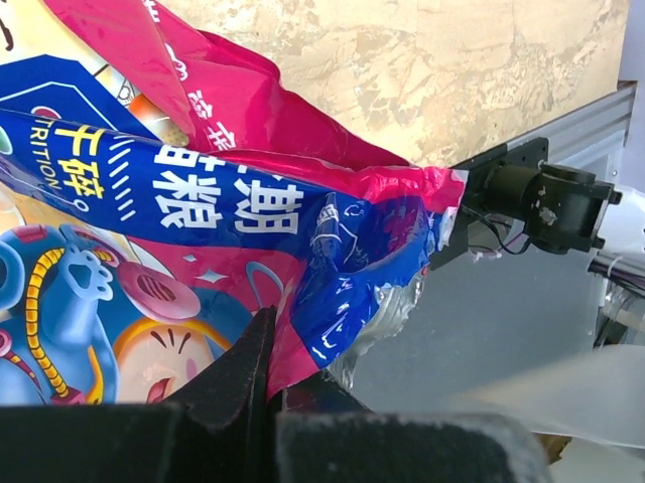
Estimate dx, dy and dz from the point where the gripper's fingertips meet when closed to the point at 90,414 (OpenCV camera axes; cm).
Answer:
(-0.4, -1.1, -11.3)

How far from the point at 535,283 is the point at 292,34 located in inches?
22.08

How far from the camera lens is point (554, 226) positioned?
468 mm

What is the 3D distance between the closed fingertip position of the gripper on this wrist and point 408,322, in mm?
459

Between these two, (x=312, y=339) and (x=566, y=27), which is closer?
(x=312, y=339)

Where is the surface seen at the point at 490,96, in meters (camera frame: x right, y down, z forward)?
(0.198, -0.172, 0.522)

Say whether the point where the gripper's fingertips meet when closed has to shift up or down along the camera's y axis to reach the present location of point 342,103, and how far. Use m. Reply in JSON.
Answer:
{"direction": "up", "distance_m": 0.160}

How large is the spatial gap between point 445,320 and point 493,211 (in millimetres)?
169

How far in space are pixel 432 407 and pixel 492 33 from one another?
0.53 meters

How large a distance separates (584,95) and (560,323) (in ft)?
1.35

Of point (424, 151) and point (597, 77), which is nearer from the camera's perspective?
point (424, 151)

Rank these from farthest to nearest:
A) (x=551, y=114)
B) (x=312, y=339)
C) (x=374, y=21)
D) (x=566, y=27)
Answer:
(x=551, y=114) > (x=566, y=27) > (x=374, y=21) > (x=312, y=339)

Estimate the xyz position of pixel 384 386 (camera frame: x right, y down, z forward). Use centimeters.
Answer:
(8.5, 20.2, 60.4)

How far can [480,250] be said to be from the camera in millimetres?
600

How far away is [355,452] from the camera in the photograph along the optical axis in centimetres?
3.3

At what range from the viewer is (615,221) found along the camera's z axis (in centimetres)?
43.1

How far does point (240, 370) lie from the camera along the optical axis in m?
0.09

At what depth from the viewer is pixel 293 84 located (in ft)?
1.28

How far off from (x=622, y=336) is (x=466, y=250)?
0.59 m

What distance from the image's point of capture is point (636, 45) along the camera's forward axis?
0.64 meters

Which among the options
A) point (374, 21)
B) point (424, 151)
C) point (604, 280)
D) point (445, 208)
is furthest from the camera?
point (604, 280)

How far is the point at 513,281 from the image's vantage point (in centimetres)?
68.0

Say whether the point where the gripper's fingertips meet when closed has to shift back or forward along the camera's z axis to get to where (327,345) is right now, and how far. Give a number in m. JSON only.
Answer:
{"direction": "back", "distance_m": 0.053}

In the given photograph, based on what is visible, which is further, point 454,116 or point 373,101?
point 454,116

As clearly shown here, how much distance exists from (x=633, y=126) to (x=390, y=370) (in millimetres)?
529

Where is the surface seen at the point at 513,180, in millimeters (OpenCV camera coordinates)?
(225, -72, 522)

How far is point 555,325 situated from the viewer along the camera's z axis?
803mm
